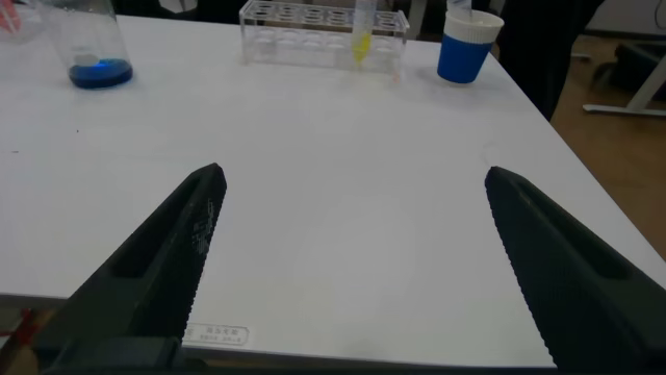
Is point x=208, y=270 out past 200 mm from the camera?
Yep.

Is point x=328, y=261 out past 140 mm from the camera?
Yep.

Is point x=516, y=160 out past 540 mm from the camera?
Nope.

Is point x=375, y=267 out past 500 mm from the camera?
Nope.

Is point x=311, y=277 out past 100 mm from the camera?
Yep.

